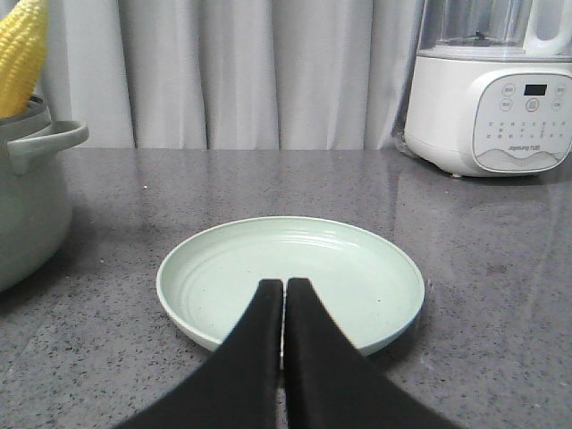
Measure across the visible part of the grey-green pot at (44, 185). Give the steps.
Physical span ≈ 13.1 cm
Edges: (44, 101), (44, 262)
Span in the image = 262 − 101 = 161 px
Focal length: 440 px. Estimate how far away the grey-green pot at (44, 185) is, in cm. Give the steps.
Distance from the camera = focal length × physical span / span in the image = 440 × 13.1 / 161 = 35.8 cm
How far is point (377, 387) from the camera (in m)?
0.070
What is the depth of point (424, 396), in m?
0.267
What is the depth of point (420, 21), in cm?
73.3
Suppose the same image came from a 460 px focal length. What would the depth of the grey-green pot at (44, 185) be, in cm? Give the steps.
Distance from the camera = focal length × physical span / span in the image = 460 × 13.1 / 161 = 37.4 cm
